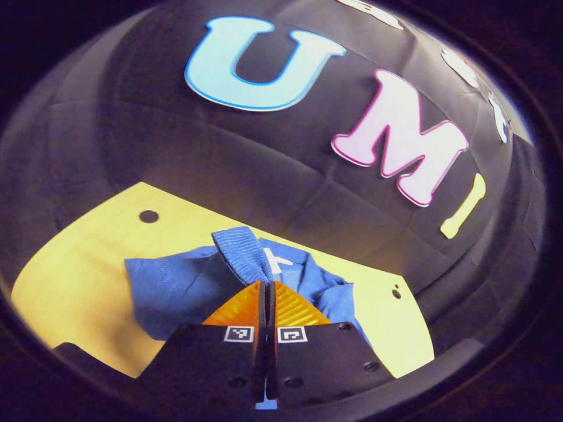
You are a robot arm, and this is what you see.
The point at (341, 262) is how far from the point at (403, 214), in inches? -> approx. 9.9 inches
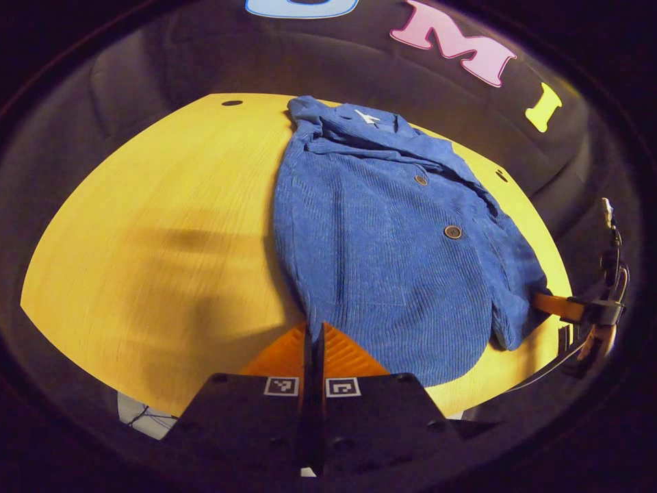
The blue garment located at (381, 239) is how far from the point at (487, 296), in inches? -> approx. 5.1 inches
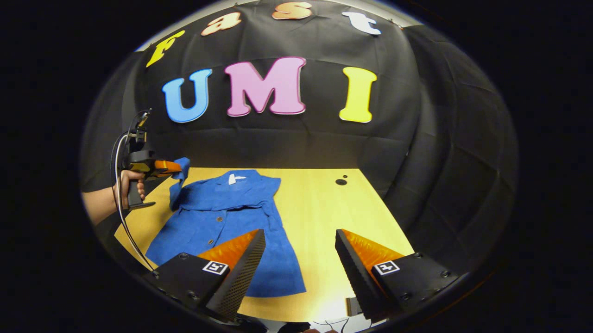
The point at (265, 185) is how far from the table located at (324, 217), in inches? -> approx. 12.1 inches
